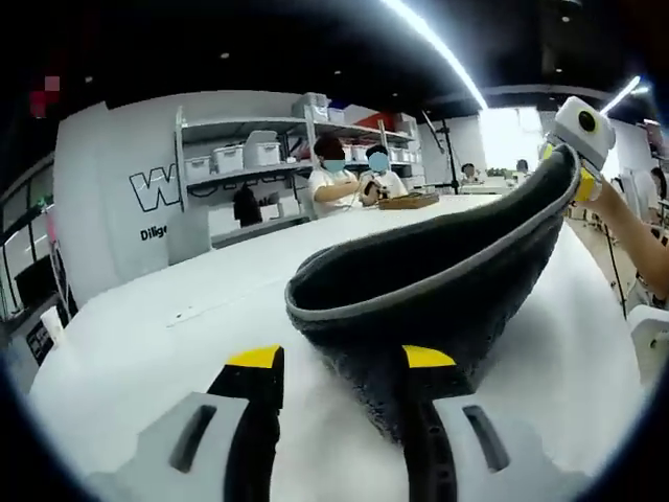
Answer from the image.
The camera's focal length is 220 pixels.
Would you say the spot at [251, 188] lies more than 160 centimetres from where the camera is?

Yes.

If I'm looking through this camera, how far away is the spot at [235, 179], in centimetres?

237.9 centimetres.

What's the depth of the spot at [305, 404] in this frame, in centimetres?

14.7 centimetres.

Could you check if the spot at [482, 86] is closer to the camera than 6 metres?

Yes.

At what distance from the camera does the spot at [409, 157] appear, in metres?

4.092 metres.

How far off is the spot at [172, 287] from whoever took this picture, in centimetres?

47.4 centimetres.

